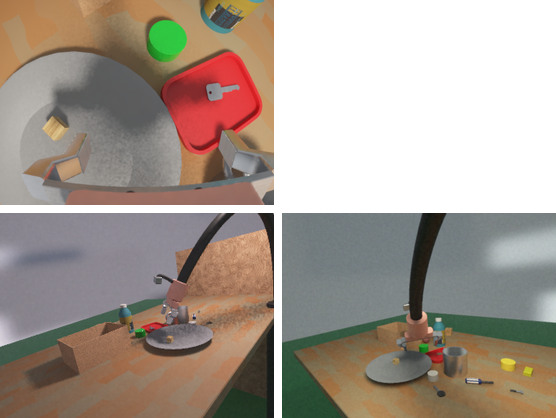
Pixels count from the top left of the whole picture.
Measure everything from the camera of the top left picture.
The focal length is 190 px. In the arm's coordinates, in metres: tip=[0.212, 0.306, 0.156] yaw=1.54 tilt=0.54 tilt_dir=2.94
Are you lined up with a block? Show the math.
Block: at (55, 128)
Spot straight below the gripper: (147, 138)
Offset right in the picture ~ -0.098 m
Offset up in the picture ~ 0.009 m
Picture right, in the arm's axes = (cos(yaw), sin(yaw)) = (cos(1.54), sin(1.54)) = (0.031, 1.000)
Picture up, in the arm's axes = (-sin(yaw), cos(yaw)) = (-1.000, 0.031)
Move = offset right * picture right + offset up * picture up = -0.098 * (0.031, 1.000) + 0.009 * (-1.000, 0.031) = (-0.012, -0.098) m
Goal = tip + move = (0.212, 0.306) + (-0.012, -0.098) = (0.200, 0.208) m
Length of the move = sqrt((-0.012)**2 + (-0.098)**2) = 0.099 m
Lined up (within 0.02 m)? 0.099 >= 0.02, so no
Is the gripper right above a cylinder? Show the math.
Cylinder: at (166, 41)
Spot straight below the gripper: (147, 138)
Offset right in the picture ~ 0.020 m
Offset up in the picture ~ 0.107 m
Picture right, in the arm's axes = (cos(yaw), sin(yaw)) = (cos(1.54), sin(1.54)) = (0.031, 1.000)
Picture up, in the arm's axes = (-sin(yaw), cos(yaw)) = (-1.000, 0.031)
Move = offset right * picture right + offset up * picture up = 0.020 * (0.031, 1.000) + 0.107 * (-1.000, 0.031) = (-0.106, 0.023) m
Goal = tip + move = (0.212, 0.306) + (-0.106, 0.023) = (0.106, 0.329) m
Length of the move = sqrt((-0.106)**2 + 0.023**2) = 0.108 m
Lined up (within 0.02 m)? 0.108 >= 0.02, so no
